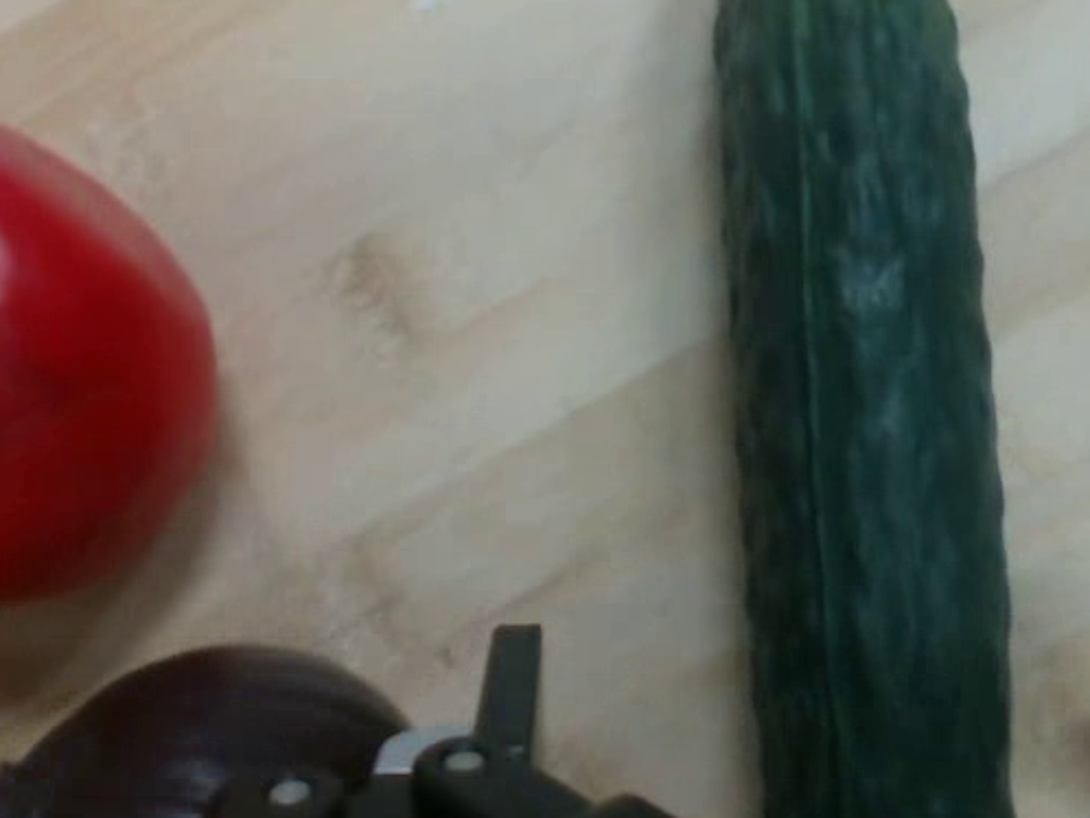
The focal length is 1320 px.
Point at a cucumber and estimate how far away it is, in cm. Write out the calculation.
Position in the image: (861, 346)
Opposite edges: (735, 394), (991, 378)
Span in the image = √((991 - 735)² + (394 - 378)²) = 256 px
True span ≈ 3.8 cm
Distance = focal length · true span / span in the image = 1320 · 3.8 / 256 = 19.6 cm
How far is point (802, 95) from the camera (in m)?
0.198
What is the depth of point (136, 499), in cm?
20.7
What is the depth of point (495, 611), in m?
0.227
